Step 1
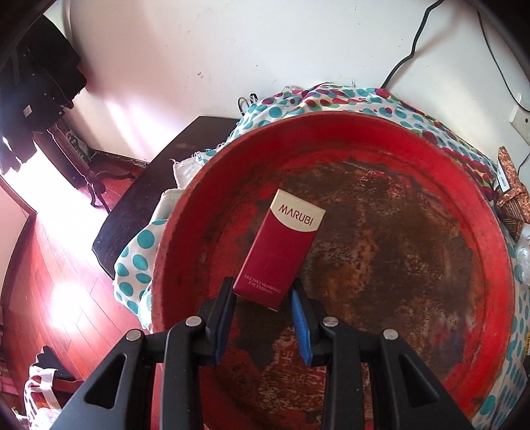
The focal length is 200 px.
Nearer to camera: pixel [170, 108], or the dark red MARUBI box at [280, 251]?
the dark red MARUBI box at [280, 251]
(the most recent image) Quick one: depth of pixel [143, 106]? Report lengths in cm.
60.0 cm
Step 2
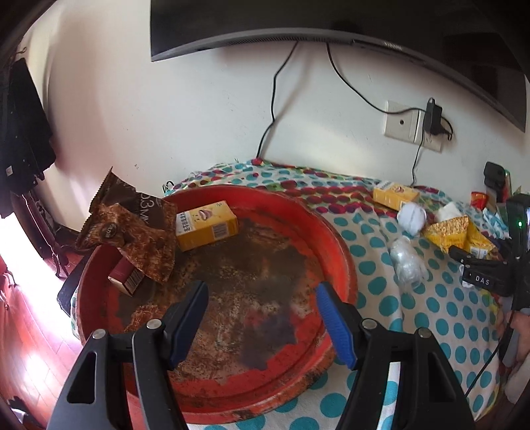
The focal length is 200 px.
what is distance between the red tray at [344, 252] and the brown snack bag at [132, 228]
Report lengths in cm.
22.9 cm
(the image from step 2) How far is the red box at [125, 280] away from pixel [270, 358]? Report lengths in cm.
17.7 cm
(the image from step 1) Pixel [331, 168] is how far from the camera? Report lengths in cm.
18.9 cm
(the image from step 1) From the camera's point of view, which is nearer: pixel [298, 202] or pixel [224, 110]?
pixel [298, 202]
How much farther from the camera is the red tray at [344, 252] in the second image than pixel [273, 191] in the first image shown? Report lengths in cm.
2.9 cm
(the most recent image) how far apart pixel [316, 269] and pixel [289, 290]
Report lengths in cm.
4.4 cm
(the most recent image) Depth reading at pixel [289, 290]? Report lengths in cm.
21.6 cm
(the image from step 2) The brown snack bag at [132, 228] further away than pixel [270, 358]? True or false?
true
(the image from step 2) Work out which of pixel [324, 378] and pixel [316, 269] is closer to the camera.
pixel [324, 378]
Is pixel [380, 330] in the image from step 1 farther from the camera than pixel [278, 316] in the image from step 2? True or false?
false
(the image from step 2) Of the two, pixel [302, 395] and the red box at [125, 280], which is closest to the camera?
pixel [302, 395]
